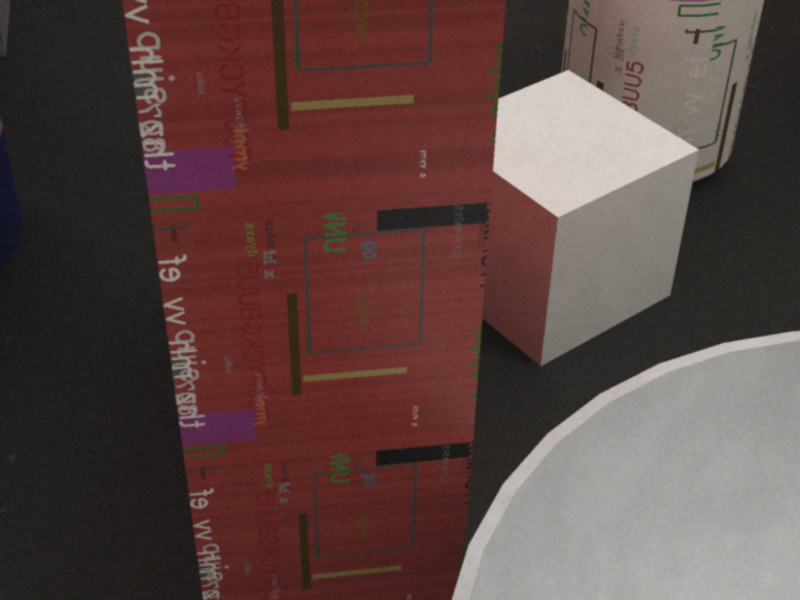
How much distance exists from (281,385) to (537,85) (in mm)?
209

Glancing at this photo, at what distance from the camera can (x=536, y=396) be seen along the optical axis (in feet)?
1.294

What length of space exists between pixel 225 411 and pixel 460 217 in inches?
2.34

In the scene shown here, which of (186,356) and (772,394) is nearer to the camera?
(186,356)

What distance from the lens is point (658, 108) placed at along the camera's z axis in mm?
448

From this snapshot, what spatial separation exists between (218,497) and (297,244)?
0.212ft

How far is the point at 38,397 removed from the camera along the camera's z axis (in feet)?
1.282

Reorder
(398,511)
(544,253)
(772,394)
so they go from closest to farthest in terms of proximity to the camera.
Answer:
(398,511) → (772,394) → (544,253)

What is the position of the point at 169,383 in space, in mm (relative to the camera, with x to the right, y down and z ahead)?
(-70, 25, 396)

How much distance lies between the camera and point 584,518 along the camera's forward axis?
287 millimetres

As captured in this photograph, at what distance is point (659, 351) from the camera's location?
41.0 cm

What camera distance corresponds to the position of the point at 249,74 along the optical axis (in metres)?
0.199

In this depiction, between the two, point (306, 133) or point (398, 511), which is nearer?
point (306, 133)

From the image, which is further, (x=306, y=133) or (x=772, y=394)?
(x=772, y=394)

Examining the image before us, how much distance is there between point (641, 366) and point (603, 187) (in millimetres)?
62

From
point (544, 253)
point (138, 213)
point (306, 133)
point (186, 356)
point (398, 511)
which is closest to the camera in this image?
point (306, 133)

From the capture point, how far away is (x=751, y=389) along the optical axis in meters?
0.300

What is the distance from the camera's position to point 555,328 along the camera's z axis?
0.398m

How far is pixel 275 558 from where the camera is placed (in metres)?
0.274

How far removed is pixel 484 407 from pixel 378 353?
155 mm

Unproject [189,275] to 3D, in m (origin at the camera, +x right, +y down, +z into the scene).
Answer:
(-0.036, -0.004, 0.222)

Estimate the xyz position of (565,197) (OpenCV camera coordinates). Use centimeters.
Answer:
(4.7, -2.9, 37.4)

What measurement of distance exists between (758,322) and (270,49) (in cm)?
26.7
